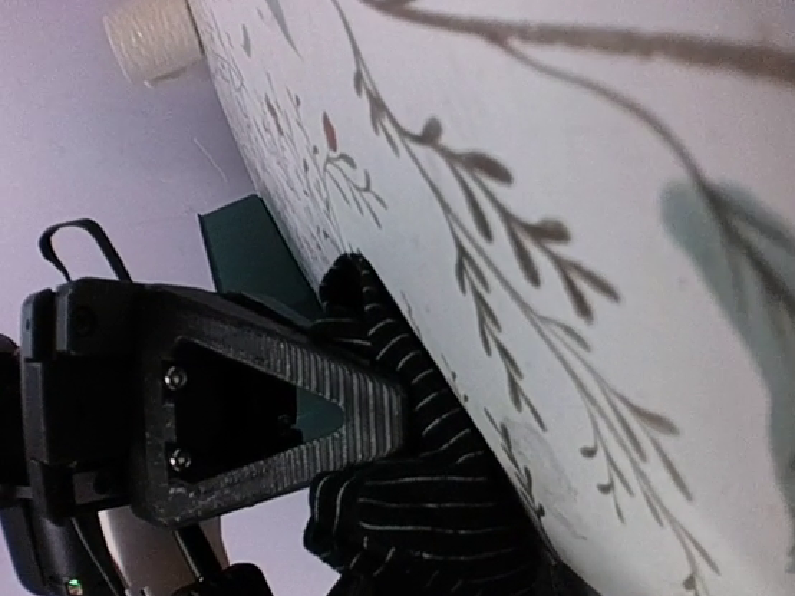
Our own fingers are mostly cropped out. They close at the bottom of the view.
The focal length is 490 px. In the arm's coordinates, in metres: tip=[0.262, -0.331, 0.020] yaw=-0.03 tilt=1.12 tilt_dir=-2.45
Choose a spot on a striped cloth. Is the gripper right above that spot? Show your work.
Striped cloth: pixel (428, 520)
Where the gripper would land: (524, 541)
Offset right in the image ~ -0.013 m
Offset up in the image ~ 0.012 m
Image right, in the arm's axes = (cos(yaw), sin(yaw)) = (cos(-0.03), sin(-0.03)) = (1.000, -0.030)
Image up, in the arm's axes = (-sin(yaw), cos(yaw)) = (0.030, 1.000)
Move = offset right * image right + offset up * image up = -0.013 * (1.000, -0.030) + 0.012 * (0.030, 1.000) = (-0.013, 0.012) m
Target = tip + move = (0.262, -0.331) + (-0.013, 0.012) = (0.249, -0.319) m
Length of the move = sqrt((-0.013)**2 + 0.012**2) = 0.018 m
Lined up (within 0.02 m)? 0.018 < 0.02, so yes
